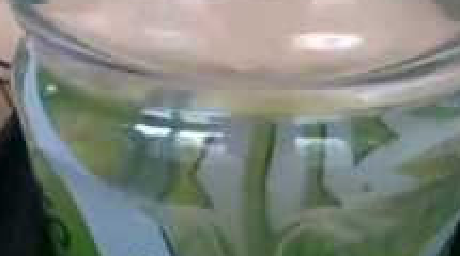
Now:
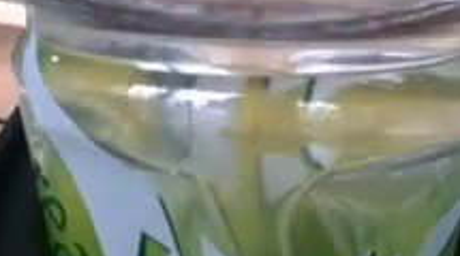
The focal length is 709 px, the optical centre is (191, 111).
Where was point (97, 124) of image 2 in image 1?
moved
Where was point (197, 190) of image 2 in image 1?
moved
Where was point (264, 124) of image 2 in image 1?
moved
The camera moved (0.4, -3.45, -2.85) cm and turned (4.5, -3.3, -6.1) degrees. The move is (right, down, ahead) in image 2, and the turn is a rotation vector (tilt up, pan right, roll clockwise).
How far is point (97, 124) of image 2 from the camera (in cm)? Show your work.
Same point in image 1: it moved, so can't triangulate
Estimated depth ≈ 8.2 cm
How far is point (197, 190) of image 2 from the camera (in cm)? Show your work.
Same point in image 1: it moved, so can't triangulate
Estimated depth ≈ 8.1 cm
